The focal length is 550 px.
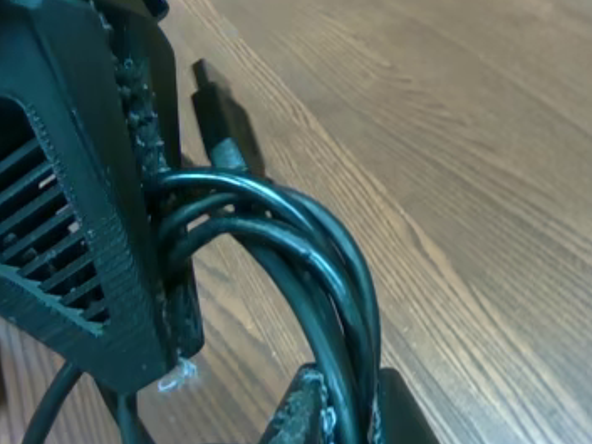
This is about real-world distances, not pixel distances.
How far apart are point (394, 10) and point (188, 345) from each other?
2.268ft

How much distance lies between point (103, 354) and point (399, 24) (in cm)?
66.8

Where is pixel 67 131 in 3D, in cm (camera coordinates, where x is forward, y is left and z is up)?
(10.4, 4.1, 1.7)

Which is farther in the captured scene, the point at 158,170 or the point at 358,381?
the point at 158,170

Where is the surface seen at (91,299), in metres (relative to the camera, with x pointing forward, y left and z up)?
(0.118, 0.041, -0.016)

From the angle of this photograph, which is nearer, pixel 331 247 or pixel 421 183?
pixel 331 247

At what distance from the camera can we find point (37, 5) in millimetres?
99

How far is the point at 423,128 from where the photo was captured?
0.557 meters

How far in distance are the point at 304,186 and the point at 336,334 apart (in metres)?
0.437

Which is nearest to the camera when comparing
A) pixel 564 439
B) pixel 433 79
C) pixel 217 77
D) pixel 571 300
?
pixel 564 439

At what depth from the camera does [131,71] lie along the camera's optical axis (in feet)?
0.417

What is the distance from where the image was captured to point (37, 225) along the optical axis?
0.385 feet

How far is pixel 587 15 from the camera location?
0.642 metres

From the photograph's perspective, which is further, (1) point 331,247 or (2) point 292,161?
(2) point 292,161

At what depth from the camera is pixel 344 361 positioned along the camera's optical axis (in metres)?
0.093

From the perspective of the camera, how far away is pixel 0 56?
100 millimetres

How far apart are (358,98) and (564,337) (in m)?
0.342

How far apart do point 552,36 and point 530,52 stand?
49 mm

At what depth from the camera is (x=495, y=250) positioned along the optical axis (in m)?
0.447

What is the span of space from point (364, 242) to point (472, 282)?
0.099 m

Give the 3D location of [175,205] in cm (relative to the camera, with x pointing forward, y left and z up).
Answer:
(12.5, 2.6, 0.4)

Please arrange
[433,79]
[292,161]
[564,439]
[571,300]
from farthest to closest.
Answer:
[433,79] > [292,161] > [571,300] > [564,439]

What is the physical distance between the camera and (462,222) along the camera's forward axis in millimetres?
471
